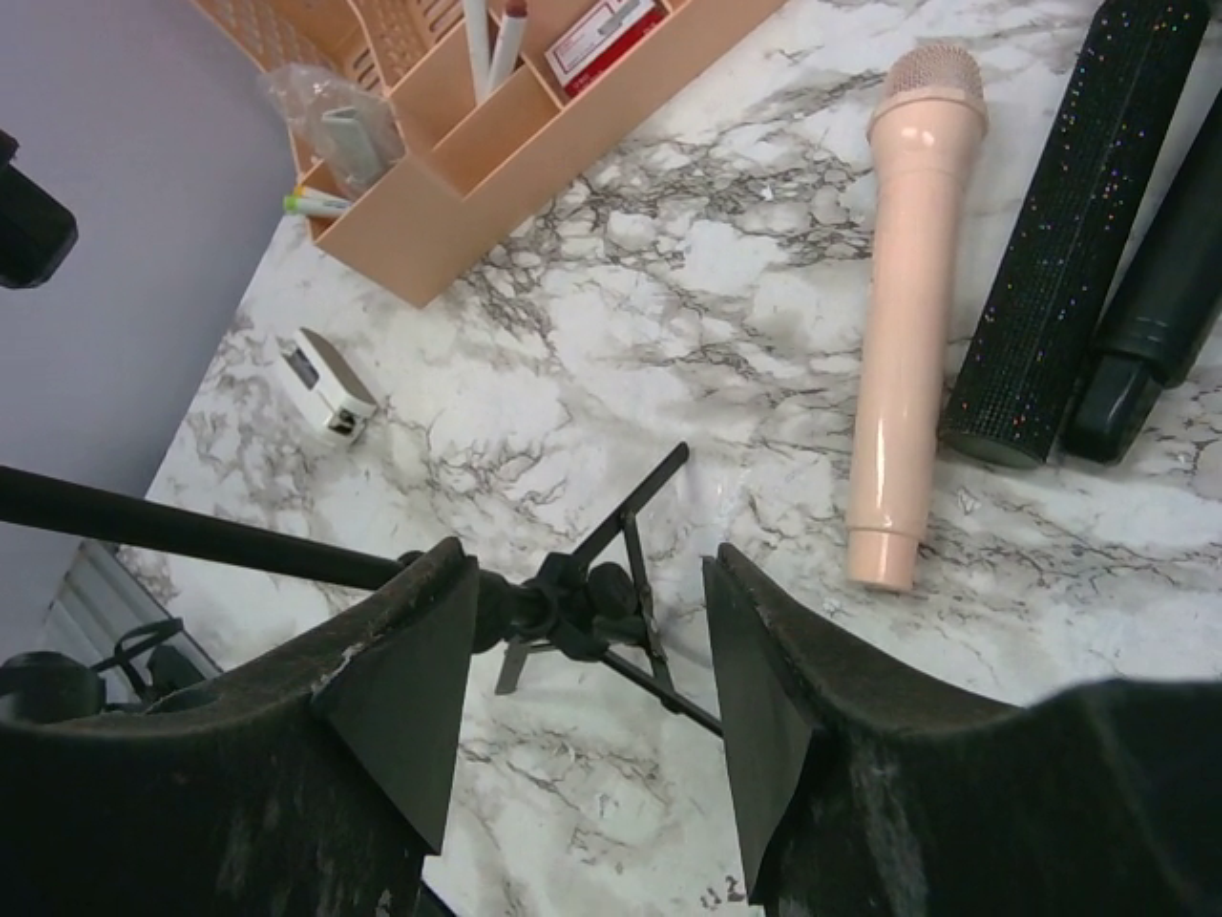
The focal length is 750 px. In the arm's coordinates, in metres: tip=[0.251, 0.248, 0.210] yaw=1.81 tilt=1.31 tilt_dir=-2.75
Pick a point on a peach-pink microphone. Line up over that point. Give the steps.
Peach-pink microphone: at (930, 119)
Going straight down, the gripper lands at: (850, 671)
Gap right in the image ~ 0.077 m
Gap up in the image ~ 0.209 m
Image right, in the arm's axes = (cos(yaw), sin(yaw)) = (cos(1.81), sin(1.81)) = (-0.237, 0.972)
Image up, in the arm's axes = (-sin(yaw), cos(yaw)) = (-0.972, -0.237)
Move = gap right * image right + gap up * image up = 0.077 * (-0.237, 0.972) + 0.209 * (-0.972, -0.237) = (-0.221, 0.025) m
New position = tip + move = (0.251, 0.248) + (-0.221, 0.025) = (0.030, 0.273) m
Distance to move = sqrt((-0.221)**2 + 0.025**2) = 0.222 m
Lined up before the move (within 0.02 m)? 0.222 >= 0.02, so no
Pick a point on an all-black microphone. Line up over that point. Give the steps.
All-black microphone: at (1012, 396)
Going straight down, the gripper lands at: (850, 671)
Gap right in the image ~ 0.080 m
Gap up in the image ~ 0.084 m
Image right, in the arm's axes = (cos(yaw), sin(yaw)) = (cos(1.81), sin(1.81)) = (-0.237, 0.972)
Image up, in the arm's axes = (-sin(yaw), cos(yaw)) = (-0.972, -0.237)
Move = gap right * image right + gap up * image up = 0.080 * (-0.237, 0.972) + 0.084 * (-0.972, -0.237) = (-0.101, 0.058) m
New position = tip + move = (0.251, 0.248) + (-0.101, 0.058) = (0.150, 0.306) m
Distance to move = sqrt((-0.101)**2 + 0.058**2) = 0.116 m
Lined up before the move (within 0.02 m)? 0.116 >= 0.02, so no
